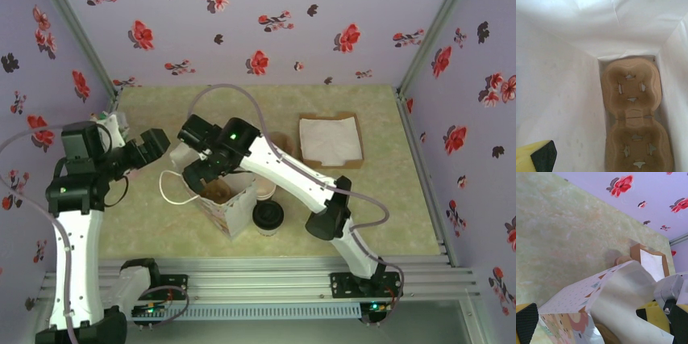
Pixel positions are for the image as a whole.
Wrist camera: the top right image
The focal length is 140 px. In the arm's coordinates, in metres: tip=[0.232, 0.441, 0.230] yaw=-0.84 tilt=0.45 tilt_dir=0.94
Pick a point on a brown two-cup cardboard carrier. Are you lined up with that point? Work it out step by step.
Brown two-cup cardboard carrier: at (633, 118)
Where the gripper would land: (635, 109)
Error right in the picture: about -0.003 m
Error up in the picture: about -0.016 m
Picture right, in the arm's axes = (cos(yaw), sin(yaw)) = (cos(-0.84), sin(-0.84)) = (0.667, -0.745)
Picture up, in the arm's axes = (-sin(yaw), cos(yaw)) = (0.745, 0.667)
Move = error right * picture right + error up * picture up = -0.003 * (0.667, -0.745) + (-0.016) * (0.745, 0.667) = (-0.014, -0.008) m
New position = tip + move = (0.232, 0.441) + (-0.014, -0.008) = (0.218, 0.433) m
Distance to move = sqrt((-0.014)^2 + (-0.008)^2) = 0.016 m
Lined up (within 0.02 m)? 0.016 < 0.02, so yes
